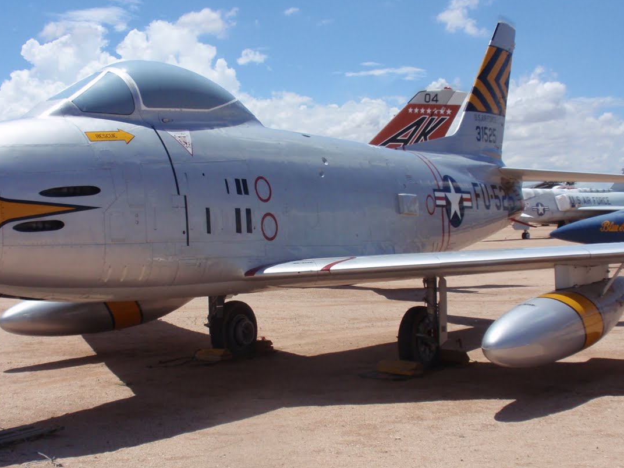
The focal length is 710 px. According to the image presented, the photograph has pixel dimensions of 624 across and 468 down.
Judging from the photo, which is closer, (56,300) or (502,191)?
(56,300)

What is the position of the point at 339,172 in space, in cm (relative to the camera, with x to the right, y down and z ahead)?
(34, -78, 903)

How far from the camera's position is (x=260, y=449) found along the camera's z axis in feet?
18.1

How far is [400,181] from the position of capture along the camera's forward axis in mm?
9995

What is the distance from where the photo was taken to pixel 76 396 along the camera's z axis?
292 inches

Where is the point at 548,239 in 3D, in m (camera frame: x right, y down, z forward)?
(12.58, 0.31, 37.89)

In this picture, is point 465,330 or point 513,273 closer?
point 465,330

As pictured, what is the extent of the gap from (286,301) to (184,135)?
8.21 metres

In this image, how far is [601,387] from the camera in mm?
7276

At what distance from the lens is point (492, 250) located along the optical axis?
764 cm

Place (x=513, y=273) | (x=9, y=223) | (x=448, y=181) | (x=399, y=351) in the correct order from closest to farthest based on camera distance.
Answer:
1. (x=9, y=223)
2. (x=399, y=351)
3. (x=448, y=181)
4. (x=513, y=273)

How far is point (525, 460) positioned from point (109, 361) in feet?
20.1

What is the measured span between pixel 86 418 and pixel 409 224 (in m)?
5.21

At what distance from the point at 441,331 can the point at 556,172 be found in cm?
531

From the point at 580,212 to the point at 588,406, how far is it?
130ft

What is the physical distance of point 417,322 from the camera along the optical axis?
8692 millimetres

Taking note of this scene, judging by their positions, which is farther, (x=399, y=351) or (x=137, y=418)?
(x=399, y=351)

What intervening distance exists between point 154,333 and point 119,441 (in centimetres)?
616

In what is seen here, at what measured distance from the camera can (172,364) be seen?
9.18 metres

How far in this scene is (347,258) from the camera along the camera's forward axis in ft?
26.0

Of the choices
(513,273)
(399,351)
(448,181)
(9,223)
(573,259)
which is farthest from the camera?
(513,273)

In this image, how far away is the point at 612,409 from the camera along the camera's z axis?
6.43 metres

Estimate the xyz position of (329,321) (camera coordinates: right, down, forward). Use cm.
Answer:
(30, 154, 1239)
